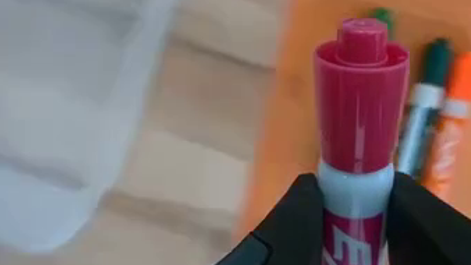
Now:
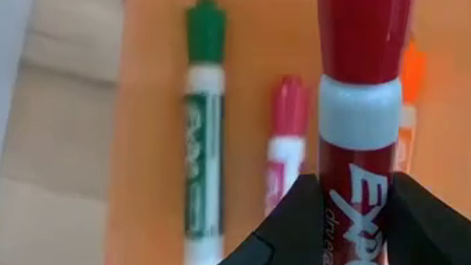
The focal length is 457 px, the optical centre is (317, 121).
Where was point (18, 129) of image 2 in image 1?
[158, 87]
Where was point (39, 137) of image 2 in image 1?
[173, 95]
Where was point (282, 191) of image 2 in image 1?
hidden
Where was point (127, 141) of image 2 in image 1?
[242, 106]
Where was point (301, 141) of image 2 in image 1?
hidden
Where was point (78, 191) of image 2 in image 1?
[198, 142]
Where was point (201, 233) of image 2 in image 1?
hidden
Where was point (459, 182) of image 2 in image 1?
out of view
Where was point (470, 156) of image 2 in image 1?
out of view
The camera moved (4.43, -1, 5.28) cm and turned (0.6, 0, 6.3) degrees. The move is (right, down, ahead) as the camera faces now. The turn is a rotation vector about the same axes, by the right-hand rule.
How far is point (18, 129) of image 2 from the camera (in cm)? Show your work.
Same point in image 1: (158, 87)
Lens distortion: small
Without the rotation = (158, 87) rotated by (-0.6, 0, -6.3) degrees = (156, 109)
Disparity in x = 156 - 18 = 138 px
Pixels from centre = 156 - 317 = -161 px
Depth = (focal length · move right - pixels from centre · move ahead) / disparity = (457 · 4.43 - (-161) · 5.28) / 138 = (2024.51 - (-850.08)) / 138 = 2874.59 / 138 = 20.8 cm
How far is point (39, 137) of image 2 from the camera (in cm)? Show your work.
Same point in image 1: (173, 95)
Lens distortion: small
Without the rotation = (173, 95) rotated by (-0.6, 0, -6.3) degrees = (171, 116)
Disparity in x = 171 - 39 = 132 px
Pixels from centre = 171 - 317 = -146 px
Depth = (focal length · move right - pixels from centre · move ahead) / disparity = (457 · 4.43 - (-146) · 5.28) / 132 = (2024.51 - (-770.88)) / 132 = 2795.39 / 132 = 21.2 cm
